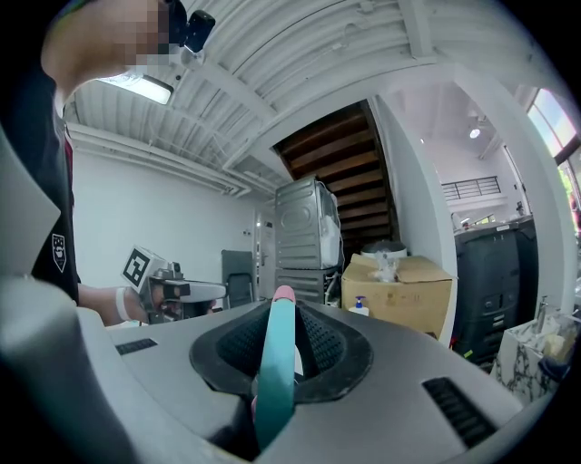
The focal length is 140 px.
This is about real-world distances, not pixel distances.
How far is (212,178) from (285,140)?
1.305 m

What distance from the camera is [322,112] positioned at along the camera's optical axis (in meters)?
1.141

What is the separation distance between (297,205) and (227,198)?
186.2cm

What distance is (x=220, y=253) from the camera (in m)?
2.202

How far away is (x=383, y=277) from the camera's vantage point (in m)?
0.629

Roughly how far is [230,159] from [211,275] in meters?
1.819

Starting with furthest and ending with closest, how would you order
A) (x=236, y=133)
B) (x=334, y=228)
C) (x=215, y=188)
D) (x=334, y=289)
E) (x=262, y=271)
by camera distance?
(x=262, y=271) → (x=215, y=188) → (x=236, y=133) → (x=334, y=228) → (x=334, y=289)

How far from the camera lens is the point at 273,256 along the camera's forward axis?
3.106m

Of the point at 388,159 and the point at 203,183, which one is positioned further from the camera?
the point at 203,183

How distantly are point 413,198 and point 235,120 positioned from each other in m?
2.122

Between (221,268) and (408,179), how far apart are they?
109.94 inches

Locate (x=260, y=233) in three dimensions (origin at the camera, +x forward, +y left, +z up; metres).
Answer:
(2.947, 0.662, -0.055)

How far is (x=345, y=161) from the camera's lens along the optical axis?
1.668 meters

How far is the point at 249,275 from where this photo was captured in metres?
2.420

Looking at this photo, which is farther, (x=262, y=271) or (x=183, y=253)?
(x=262, y=271)

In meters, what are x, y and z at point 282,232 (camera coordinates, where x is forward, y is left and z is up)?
(1.302, 0.081, -0.015)

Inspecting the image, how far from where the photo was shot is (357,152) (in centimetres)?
155.4

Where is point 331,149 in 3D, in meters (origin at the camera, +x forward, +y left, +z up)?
(1.565, -0.517, 1.036)

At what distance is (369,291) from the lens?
1.892 ft

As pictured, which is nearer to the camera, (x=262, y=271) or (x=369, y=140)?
(x=369, y=140)

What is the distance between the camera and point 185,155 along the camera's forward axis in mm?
1743

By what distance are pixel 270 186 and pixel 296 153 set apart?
2.765ft

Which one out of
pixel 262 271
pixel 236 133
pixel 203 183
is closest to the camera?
pixel 236 133
